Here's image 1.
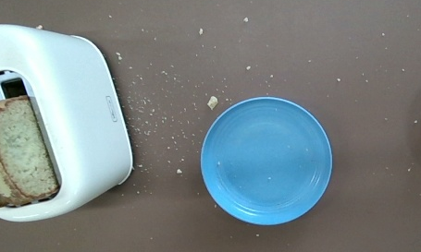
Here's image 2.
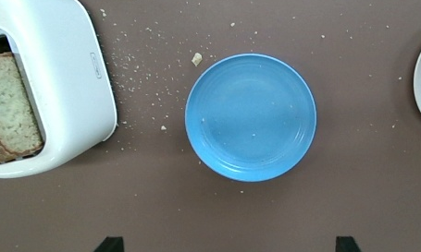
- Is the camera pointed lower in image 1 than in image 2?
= no
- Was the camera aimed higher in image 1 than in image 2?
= yes
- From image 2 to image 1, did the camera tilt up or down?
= up
